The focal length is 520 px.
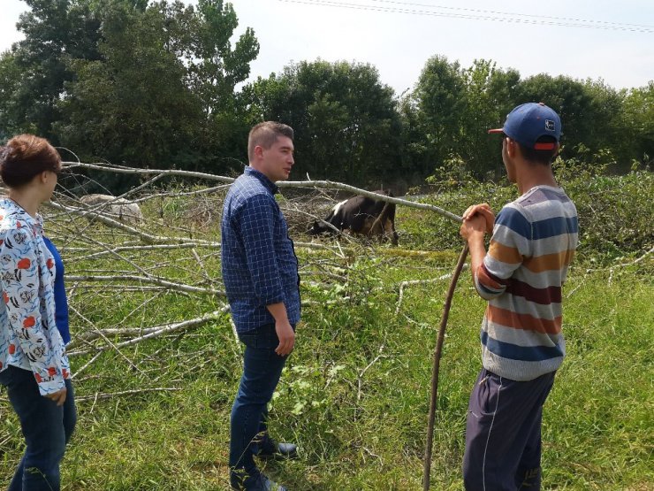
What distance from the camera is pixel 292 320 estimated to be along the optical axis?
2.38 meters

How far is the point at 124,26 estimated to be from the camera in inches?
837

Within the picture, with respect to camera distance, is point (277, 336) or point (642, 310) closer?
point (277, 336)

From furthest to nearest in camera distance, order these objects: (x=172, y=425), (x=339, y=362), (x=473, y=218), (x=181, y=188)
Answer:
(x=181, y=188) > (x=339, y=362) > (x=172, y=425) > (x=473, y=218)

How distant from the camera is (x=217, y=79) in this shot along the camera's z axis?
24.3 m

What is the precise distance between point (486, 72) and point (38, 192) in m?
30.6

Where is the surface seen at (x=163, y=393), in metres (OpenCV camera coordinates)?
(-1.10, 0.99, 3.50)

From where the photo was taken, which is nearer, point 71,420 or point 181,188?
point 71,420

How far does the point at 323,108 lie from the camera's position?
80.3ft

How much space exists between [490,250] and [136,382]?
278cm

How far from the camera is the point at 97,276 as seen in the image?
4.34 meters

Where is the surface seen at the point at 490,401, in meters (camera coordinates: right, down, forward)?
(0.57, 0.54, 1.82)

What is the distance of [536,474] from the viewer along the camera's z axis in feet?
6.82

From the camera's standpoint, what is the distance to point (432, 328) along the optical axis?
412 cm

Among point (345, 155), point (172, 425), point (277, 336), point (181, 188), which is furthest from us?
point (345, 155)

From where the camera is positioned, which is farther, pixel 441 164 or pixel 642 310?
pixel 441 164

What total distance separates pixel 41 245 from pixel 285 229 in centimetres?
98

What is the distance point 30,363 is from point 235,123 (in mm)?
23463

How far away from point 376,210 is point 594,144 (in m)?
27.4

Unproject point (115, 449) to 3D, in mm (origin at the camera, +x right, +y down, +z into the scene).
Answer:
(-1176, 1134, 2887)

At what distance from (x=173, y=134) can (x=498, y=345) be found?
22.4m

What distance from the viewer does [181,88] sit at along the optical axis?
72.6 feet

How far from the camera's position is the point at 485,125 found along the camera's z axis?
28078 millimetres
